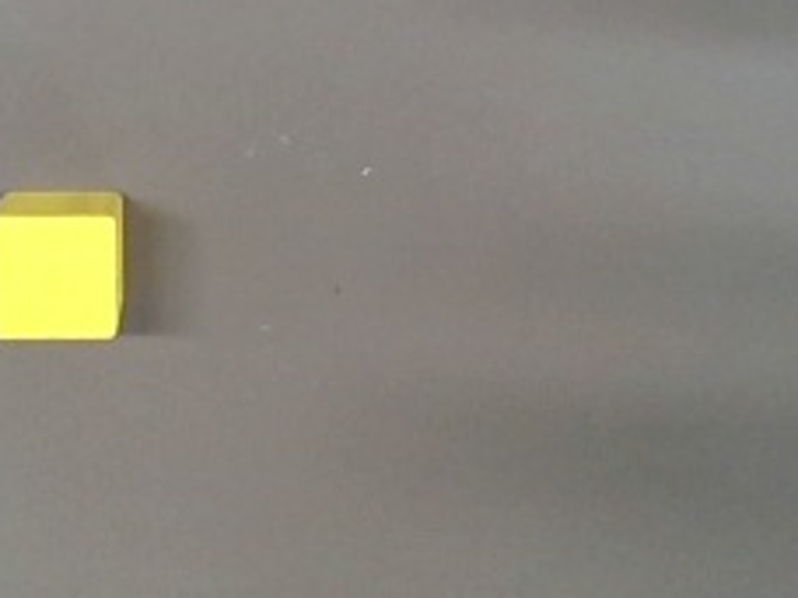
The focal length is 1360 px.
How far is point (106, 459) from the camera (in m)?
0.589
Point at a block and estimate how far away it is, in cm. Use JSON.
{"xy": [54, 267], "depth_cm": 52.0}
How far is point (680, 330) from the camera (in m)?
0.573
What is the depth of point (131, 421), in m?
0.585
